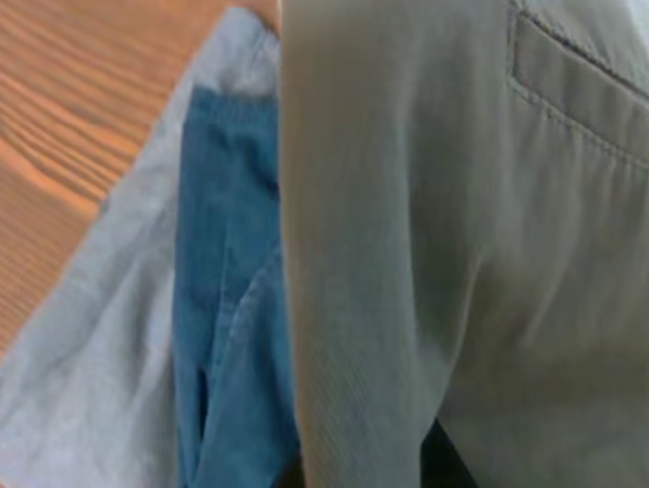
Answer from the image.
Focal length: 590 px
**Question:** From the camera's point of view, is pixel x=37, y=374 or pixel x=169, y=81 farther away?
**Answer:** Pixel x=169, y=81

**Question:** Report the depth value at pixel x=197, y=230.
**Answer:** Roughly 27.0 cm

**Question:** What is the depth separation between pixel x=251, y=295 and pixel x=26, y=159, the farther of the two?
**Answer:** Roughly 6.2 cm

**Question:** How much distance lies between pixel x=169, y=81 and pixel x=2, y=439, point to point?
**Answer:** Roughly 18.8 cm

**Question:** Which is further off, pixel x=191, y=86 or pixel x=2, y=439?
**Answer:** Pixel x=191, y=86

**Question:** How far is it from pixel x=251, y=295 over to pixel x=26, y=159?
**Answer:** Roughly 15.2 cm

